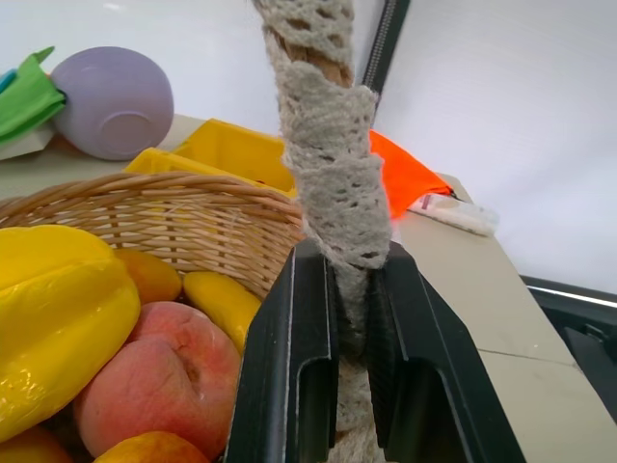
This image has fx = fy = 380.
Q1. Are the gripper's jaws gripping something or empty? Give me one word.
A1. Gripping

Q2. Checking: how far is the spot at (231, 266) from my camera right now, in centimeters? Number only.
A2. 25.1

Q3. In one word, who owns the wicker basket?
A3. Unknown

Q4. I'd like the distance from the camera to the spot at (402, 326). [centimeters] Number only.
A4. 6.1

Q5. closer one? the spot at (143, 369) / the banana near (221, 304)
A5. spot at (143, 369)

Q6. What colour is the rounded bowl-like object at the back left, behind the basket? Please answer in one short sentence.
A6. It is light purple.

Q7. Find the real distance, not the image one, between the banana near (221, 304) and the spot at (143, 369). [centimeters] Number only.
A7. 7.0

